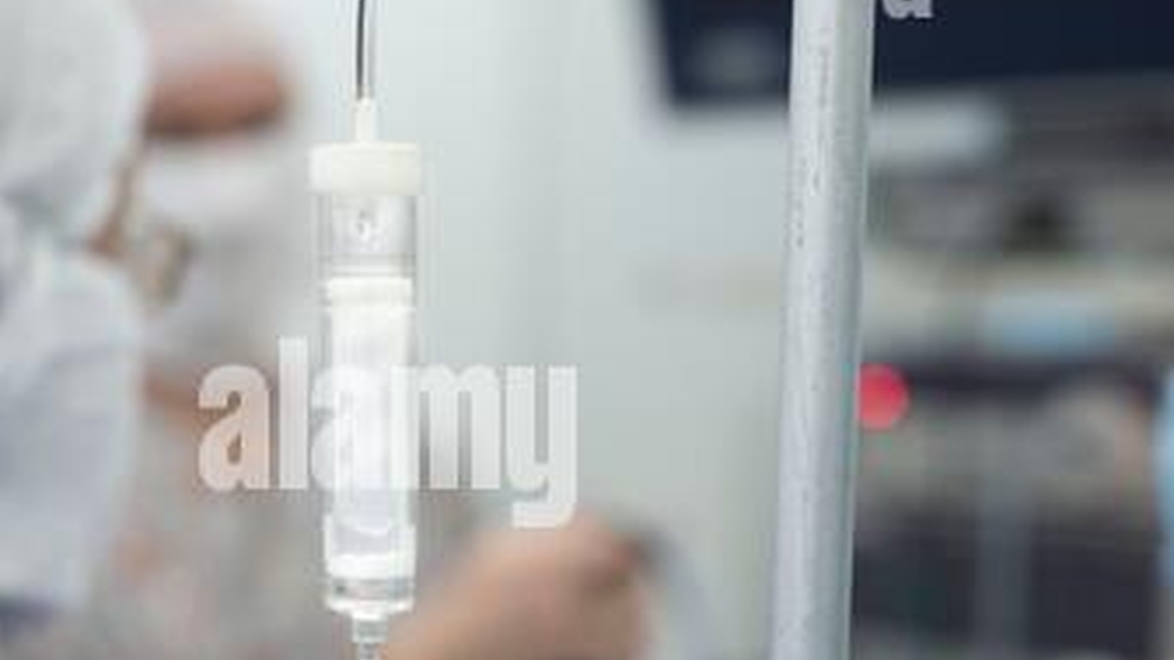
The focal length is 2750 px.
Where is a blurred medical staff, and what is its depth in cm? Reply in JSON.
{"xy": [235, 623], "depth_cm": 153.3}
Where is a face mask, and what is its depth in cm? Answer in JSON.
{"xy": [228, 249], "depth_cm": 163.1}
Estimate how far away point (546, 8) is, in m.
2.178
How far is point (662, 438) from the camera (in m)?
2.126
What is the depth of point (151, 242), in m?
1.108
